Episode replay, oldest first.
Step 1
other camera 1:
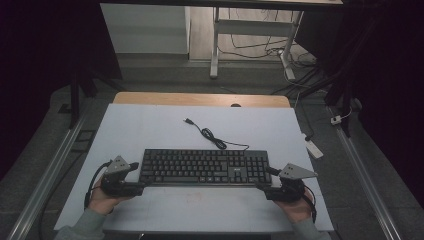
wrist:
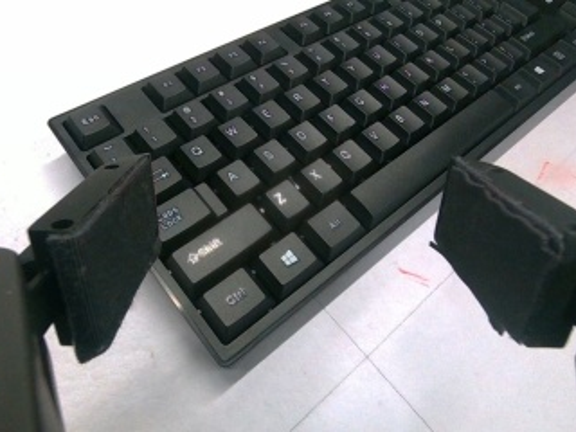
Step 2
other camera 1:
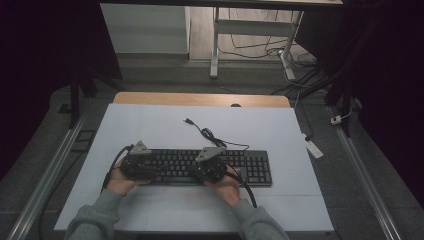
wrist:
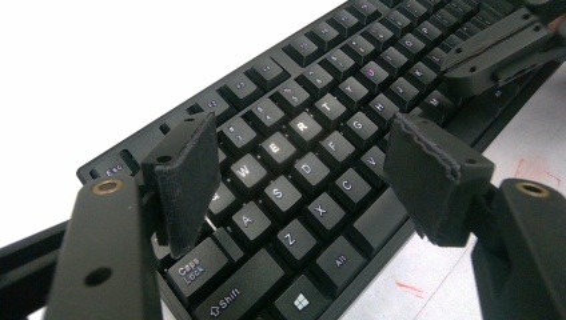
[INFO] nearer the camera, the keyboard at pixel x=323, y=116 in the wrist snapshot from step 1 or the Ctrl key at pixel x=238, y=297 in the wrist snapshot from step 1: Ctrl key
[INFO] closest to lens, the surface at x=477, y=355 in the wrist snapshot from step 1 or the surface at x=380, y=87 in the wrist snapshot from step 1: surface at x=477, y=355 in the wrist snapshot from step 1
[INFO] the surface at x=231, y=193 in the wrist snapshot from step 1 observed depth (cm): 15.2
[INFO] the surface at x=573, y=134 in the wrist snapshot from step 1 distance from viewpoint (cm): 22.7
